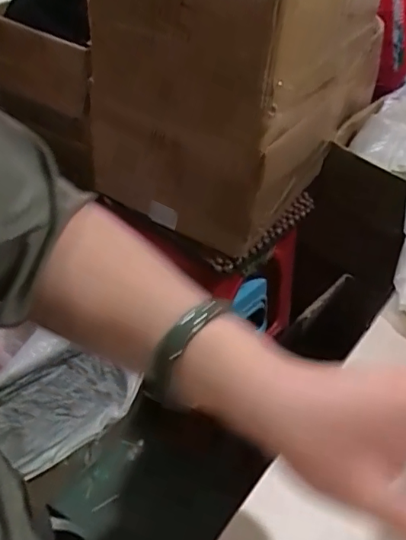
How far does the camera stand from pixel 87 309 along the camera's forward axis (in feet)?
1.09

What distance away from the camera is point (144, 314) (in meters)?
0.33

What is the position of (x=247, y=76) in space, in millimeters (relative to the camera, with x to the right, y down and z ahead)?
(54, -234, 615)

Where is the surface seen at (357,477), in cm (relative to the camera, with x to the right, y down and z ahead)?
(6.9, 9.2, 23.4)

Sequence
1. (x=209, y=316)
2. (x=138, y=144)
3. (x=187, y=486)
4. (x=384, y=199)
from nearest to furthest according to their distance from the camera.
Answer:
(x=209, y=316) → (x=138, y=144) → (x=384, y=199) → (x=187, y=486)

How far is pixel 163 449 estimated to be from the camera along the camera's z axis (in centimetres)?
106.2

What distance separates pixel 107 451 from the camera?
1.08m

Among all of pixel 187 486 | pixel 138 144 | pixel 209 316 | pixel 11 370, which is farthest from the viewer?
pixel 187 486

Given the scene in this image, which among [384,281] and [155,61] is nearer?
[155,61]

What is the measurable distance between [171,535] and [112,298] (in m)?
0.82

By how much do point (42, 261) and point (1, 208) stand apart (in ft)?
0.15

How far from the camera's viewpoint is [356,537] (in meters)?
0.38

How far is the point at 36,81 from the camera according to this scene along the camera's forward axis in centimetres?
103.7

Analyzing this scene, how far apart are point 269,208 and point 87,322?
46.9cm

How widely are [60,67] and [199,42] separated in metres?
0.45

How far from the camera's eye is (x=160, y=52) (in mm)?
716

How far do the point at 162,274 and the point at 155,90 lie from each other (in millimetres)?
497

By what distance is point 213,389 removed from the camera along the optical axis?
0.977ft

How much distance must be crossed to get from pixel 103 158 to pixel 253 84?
1.167 feet

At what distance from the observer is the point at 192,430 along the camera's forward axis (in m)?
1.05

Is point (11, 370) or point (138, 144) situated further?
point (138, 144)

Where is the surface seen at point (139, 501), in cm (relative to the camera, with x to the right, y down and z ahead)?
(-12.4, 44.9, 103.2)

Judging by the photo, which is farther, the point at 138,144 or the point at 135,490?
the point at 135,490
